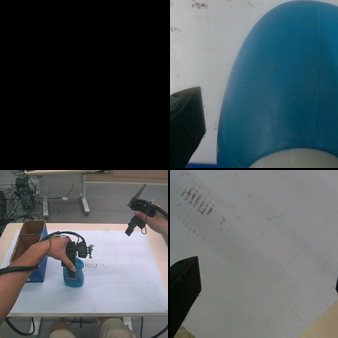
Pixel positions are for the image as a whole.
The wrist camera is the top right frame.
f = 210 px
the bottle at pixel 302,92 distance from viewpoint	72 mm.
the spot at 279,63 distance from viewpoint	77 mm.
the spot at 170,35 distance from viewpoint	223 mm.
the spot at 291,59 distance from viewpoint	77 mm.
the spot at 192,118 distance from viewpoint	90 mm.
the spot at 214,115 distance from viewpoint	247 mm.
